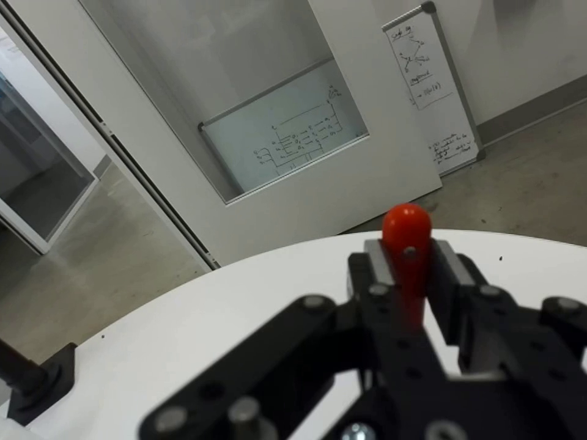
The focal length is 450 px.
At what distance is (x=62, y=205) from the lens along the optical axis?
3875mm

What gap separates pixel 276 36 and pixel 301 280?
4.179 feet

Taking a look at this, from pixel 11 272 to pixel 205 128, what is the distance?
246.7 cm

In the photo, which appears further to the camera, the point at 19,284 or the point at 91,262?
the point at 19,284

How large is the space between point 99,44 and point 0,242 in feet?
11.174

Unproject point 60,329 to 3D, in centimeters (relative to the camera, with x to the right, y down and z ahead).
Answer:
(-112.6, 53.0, 225.7)

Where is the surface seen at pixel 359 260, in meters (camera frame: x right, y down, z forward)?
(0.023, 0.014, 0.155)

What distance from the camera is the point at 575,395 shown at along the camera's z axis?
7.8 cm

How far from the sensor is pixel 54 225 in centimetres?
365.3

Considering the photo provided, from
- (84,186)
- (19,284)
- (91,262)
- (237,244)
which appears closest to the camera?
(237,244)

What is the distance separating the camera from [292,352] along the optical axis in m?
0.102

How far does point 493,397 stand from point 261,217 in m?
1.670

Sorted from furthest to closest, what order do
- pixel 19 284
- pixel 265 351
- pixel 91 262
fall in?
pixel 19 284 → pixel 91 262 → pixel 265 351

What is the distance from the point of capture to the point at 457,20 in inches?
60.93

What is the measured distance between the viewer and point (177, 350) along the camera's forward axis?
18.10 inches

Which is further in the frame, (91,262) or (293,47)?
(91,262)

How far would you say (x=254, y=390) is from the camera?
92mm

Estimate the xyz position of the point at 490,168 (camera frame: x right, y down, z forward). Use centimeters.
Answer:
(74.1, -19.5, 164.8)

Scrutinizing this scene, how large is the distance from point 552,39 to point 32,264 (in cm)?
335.0

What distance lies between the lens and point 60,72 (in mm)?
1512

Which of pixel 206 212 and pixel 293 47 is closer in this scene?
pixel 293 47

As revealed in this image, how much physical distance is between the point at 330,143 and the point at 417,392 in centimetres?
165.5

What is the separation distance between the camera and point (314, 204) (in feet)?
5.633
